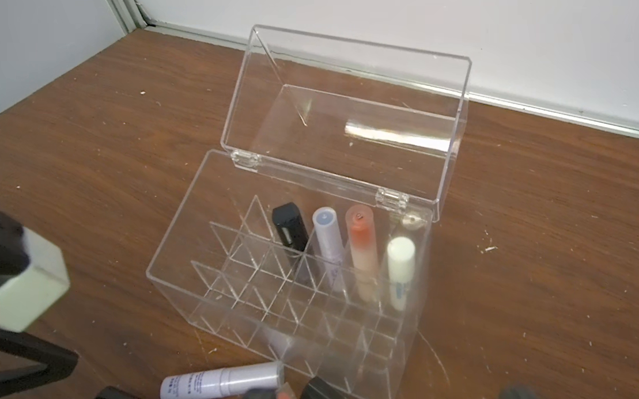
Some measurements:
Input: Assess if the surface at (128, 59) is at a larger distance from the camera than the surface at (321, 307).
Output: yes
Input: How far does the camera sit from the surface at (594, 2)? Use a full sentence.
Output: Looking through the camera, the surface at (594, 2) is about 13.9in away.
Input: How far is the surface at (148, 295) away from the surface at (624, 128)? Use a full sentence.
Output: The straight-line distance between the surface at (148, 295) and the surface at (624, 128) is 20.8in.
